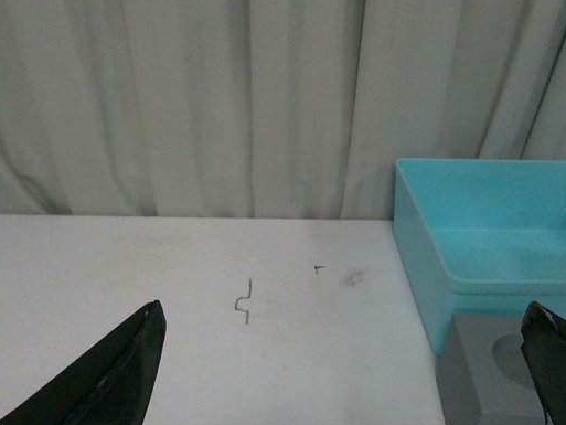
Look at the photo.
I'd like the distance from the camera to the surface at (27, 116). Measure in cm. Measured from the camera, the surface at (27, 116) is 53.8 cm away.
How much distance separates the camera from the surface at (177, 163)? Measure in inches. The surface at (177, 163) sits 22.0 in from the camera.
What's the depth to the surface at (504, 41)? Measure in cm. The estimated depth of the surface at (504, 41) from the camera is 47.4 cm.
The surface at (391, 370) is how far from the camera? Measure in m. The estimated depth of the surface at (391, 370) from the camera is 0.394 m.
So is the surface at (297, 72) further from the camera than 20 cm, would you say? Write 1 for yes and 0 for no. 1
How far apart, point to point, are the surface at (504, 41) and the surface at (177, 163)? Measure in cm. A straight line from the surface at (504, 41) to the surface at (177, 163) would be 40.6 cm long.
